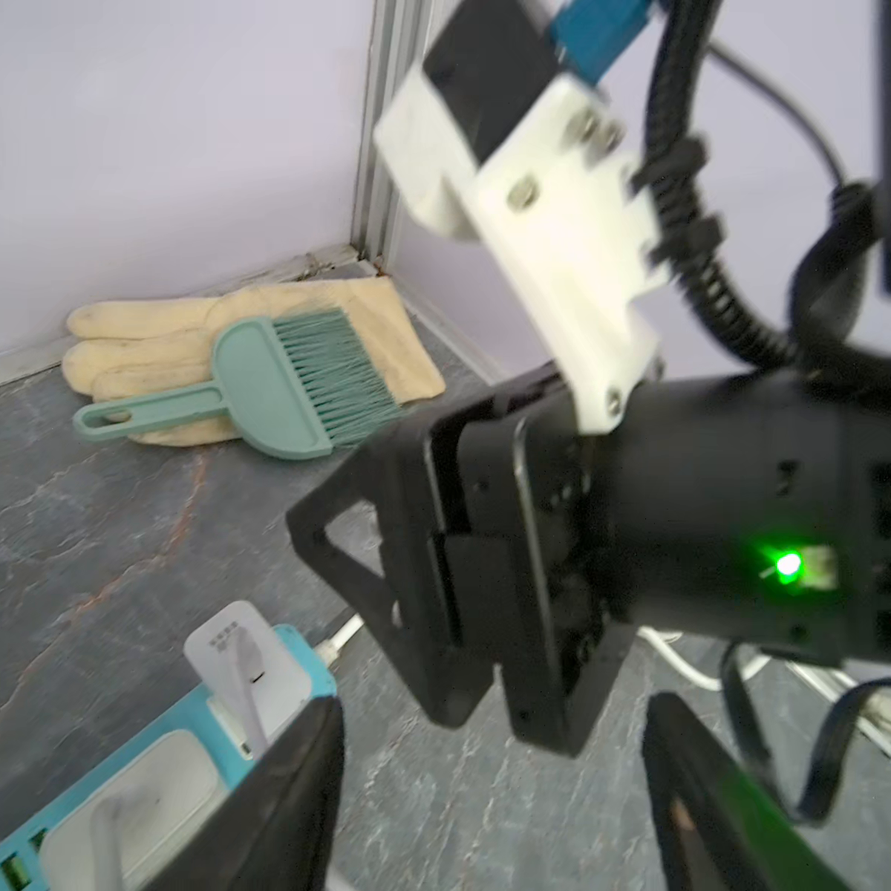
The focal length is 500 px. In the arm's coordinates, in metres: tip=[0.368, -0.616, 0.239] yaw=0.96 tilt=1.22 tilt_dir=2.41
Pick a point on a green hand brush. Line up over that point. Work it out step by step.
Green hand brush: pixel (298, 384)
Spot straight below the gripper: (348, 841)
Gap right in the image: about -0.083 m
Gap up in the image: about 0.252 m
Image right, in the arm's axes = (cos(yaw), sin(yaw)) = (cos(0.96), sin(0.96)) = (0.574, 0.819)
Image up, in the arm's axes = (-sin(yaw), cos(yaw)) = (-0.819, 0.574)
Move = gap right * image right + gap up * image up = -0.083 * (0.574, 0.819) + 0.252 * (-0.819, 0.574) = (-0.254, 0.077) m
Target = tip + move = (0.368, -0.616) + (-0.254, 0.077) = (0.114, -0.539) m
Length of the move = sqrt((-0.254)^2 + 0.077^2) = 0.265 m
Lined up already (within 0.02 m)? 0.265 >= 0.02, so no
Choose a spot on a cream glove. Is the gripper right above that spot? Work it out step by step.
Cream glove: pixel (145, 350)
Spot straight below the gripper: (348, 841)
Gap right in the image: about -0.186 m
Gap up in the image: about 0.250 m
Image right, in the arm's axes = (cos(yaw), sin(yaw)) = (cos(0.96), sin(0.96)) = (0.574, 0.819)
Image up, in the arm's axes = (-sin(yaw), cos(yaw)) = (-0.819, 0.574)
Move = gap right * image right + gap up * image up = -0.186 * (0.574, 0.819) + 0.250 * (-0.819, 0.574) = (-0.312, -0.009) m
Target = tip + move = (0.368, -0.616) + (-0.312, -0.009) = (0.056, -0.625) m
Length of the move = sqrt((-0.312)^2 + (-0.009)^2) = 0.312 m
Lined up (within 0.02 m)? 0.312 >= 0.02, so no
